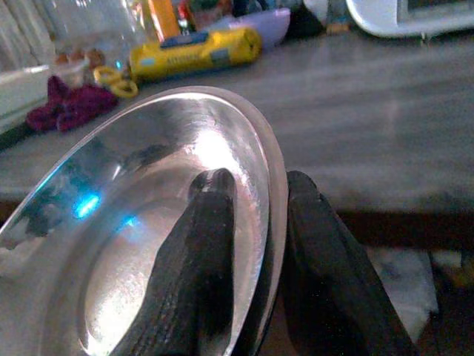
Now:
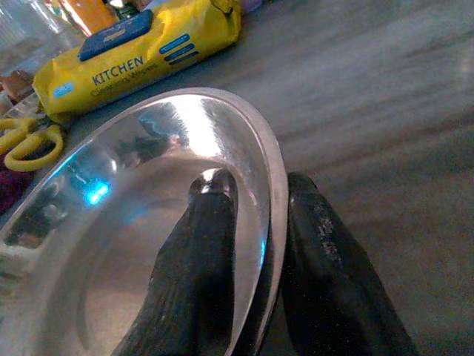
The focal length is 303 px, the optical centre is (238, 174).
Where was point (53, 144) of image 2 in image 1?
[132, 90]
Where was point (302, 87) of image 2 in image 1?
[275, 83]
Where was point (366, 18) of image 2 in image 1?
[318, 63]
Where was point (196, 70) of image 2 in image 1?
[226, 70]
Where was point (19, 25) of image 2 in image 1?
[108, 20]
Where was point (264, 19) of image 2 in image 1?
[271, 54]
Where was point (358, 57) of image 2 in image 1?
[304, 77]
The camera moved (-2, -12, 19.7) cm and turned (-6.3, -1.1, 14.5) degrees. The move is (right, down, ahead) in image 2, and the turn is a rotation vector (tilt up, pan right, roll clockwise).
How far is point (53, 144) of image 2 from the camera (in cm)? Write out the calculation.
Same point in image 1: (132, 90)
Lens distortion: small
Corrected for the turn = (132, 90) rotated by (6.3, 1.1, -14.5) degrees = (113, 84)
Shift in x = 113 - 53 = 60 px
Pixels from centre = 113 - 238 = -125 px
Depth = (focal length * move right - pixels from centre * move ahead) / shift = (303 * (-2) - (-125) * 19.7) / 60 = (-606 - (-2462.5)) / 60 = 1856.5 / 60 = 30.9 cm
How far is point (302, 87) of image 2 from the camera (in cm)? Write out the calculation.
Same point in image 1: (275, 83)
Lens distortion: small
Corrected for the turn = (275, 83) rotated by (6.3, 1.1, -14.5) degrees = (253, 38)
Shift in x = 253 - 302 = -49 px
Pixels from centre = 253 - 238 = 15 px
Depth = (focal length * move right - pixels from centre * move ahead) / shift = (303 * (-2) - 15 * 19.7) / (-49) = (-606 - 295.5) / (-49) = -901.5 / (-49) = 18.4 cm
